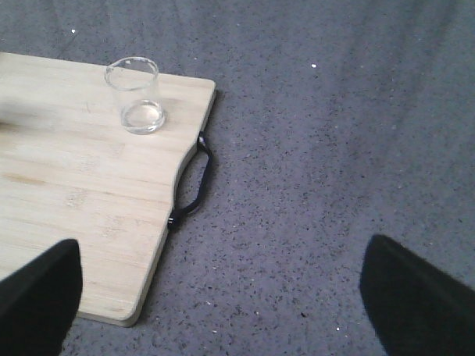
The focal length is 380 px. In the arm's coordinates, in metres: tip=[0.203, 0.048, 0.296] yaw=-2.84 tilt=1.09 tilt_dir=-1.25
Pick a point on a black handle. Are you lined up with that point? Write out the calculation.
Black handle: at (206, 173)
Where the gripper would land, going straight down: below the picture
Offset right in the picture ~ -0.024 m
Offset up in the picture ~ 0.177 m
Picture right, in the arm's axes = (cos(yaw), sin(yaw)) = (cos(-2.84), sin(-2.84)) = (-0.955, -0.297)
Picture up, in the arm's axes = (-sin(yaw), cos(yaw)) = (0.297, -0.955)
Move = offset right * picture right + offset up * picture up = -0.024 * (-0.955, -0.297) + 0.177 * (0.297, -0.955) = (0.075, -0.162) m
New position = tip + move = (0.203, 0.048) + (0.075, -0.162) = (0.278, -0.114) m
Distance to move = sqrt(0.075**2 + (-0.162)**2) = 0.179 m
Lined up (within 0.02 m)? 0.179 >= 0.02, so no
